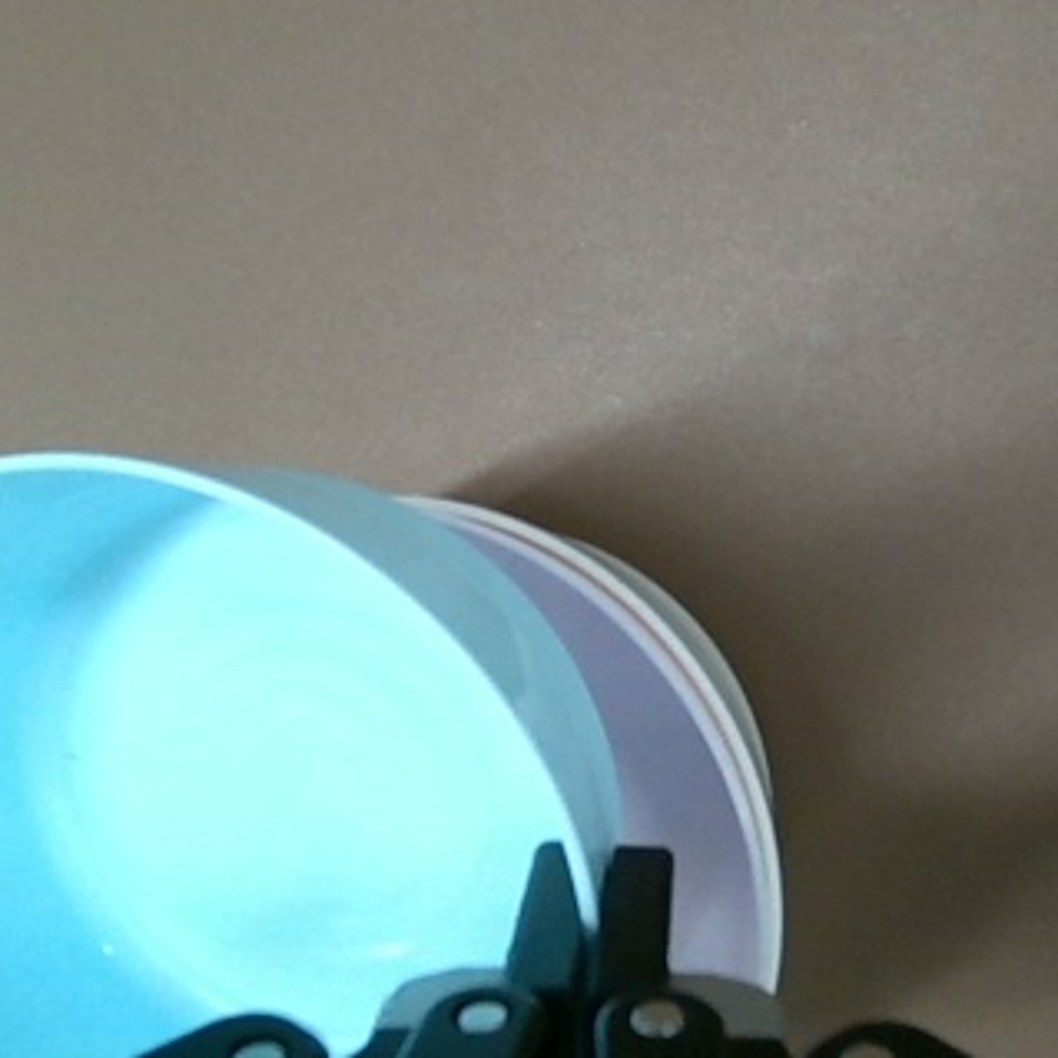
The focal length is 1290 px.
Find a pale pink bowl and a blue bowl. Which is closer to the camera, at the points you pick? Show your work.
Pale pink bowl: at (681, 800), depth ≈ 22.1 cm
Blue bowl: at (124, 787), depth ≈ 19.3 cm
Comparison: 19.3 < 22.1
Answer: blue bowl
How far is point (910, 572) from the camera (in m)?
0.223
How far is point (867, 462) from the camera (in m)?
0.224
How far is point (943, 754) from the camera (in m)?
0.223
